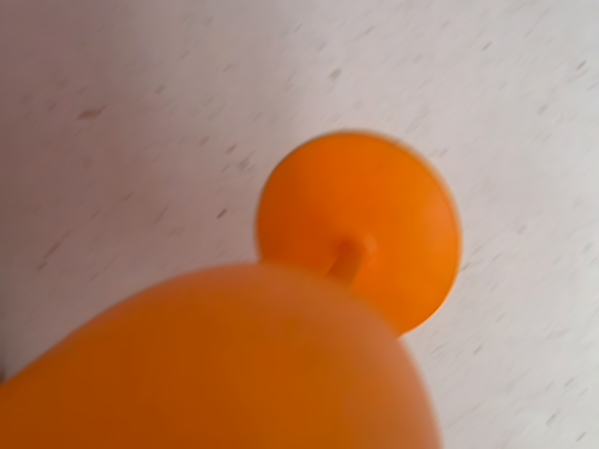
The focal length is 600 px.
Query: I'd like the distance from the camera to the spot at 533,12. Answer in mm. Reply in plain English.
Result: Looks like 183 mm.
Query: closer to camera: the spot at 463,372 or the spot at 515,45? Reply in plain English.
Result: The spot at 515,45 sits closer.
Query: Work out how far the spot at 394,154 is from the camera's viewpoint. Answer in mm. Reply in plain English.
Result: Somewhere near 205 mm.
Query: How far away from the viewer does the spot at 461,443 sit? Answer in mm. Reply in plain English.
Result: About 232 mm from the camera.
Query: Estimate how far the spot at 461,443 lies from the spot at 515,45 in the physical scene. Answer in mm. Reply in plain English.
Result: It comes to 145 mm.
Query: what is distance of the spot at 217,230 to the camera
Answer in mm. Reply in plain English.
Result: Depth: 232 mm.
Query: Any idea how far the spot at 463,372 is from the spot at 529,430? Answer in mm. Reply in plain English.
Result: About 37 mm, straight-line.
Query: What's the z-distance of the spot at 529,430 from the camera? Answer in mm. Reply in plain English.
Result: 223 mm, roughly.
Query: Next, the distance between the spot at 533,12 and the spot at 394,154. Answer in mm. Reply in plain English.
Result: That's roughly 60 mm.
